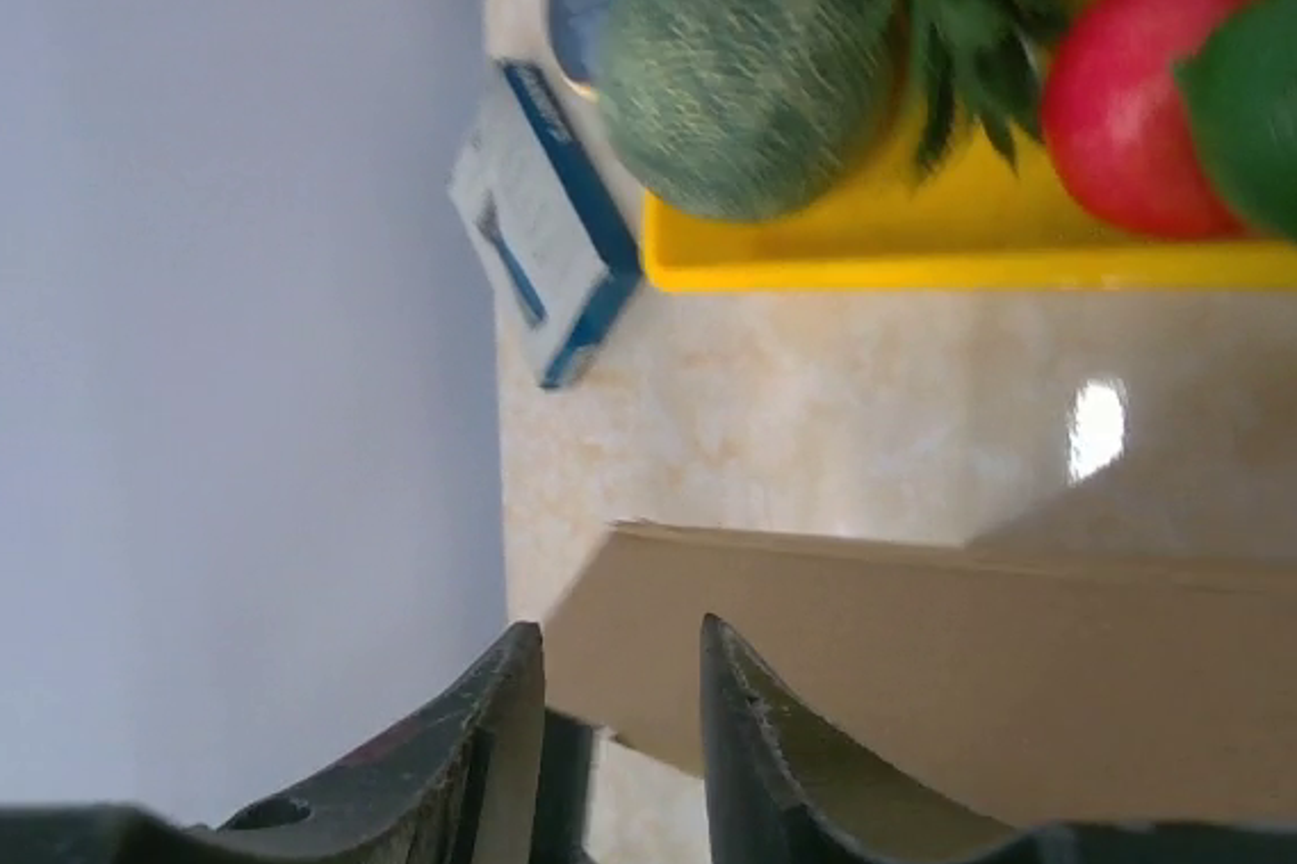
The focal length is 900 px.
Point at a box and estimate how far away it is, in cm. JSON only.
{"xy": [550, 238], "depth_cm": 56.1}
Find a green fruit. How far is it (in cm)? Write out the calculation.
Location: (744, 67)
Edges: (598, 90), (890, 90)
Span in pixels = 890 - 598 = 292 px
Actual span ≈ 11.2 cm
Depth = focal length × actual span / span in pixels = 900 × 11.2 / 292 = 34.5 cm
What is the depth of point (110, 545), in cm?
62.2
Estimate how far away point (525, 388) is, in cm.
68.3
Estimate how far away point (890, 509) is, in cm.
41.8
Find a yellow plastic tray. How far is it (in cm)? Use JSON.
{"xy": [981, 226], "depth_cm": 35.3}
